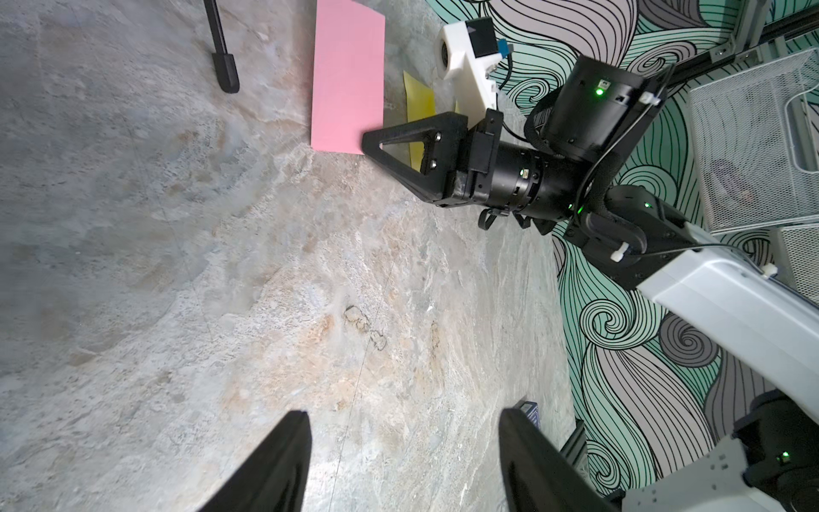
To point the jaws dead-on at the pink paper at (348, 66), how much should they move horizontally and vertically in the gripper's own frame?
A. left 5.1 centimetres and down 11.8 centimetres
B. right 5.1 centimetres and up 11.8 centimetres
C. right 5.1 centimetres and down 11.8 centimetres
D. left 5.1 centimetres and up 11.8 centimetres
D.
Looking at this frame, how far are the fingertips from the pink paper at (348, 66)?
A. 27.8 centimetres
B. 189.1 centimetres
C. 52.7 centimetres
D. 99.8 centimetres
A.
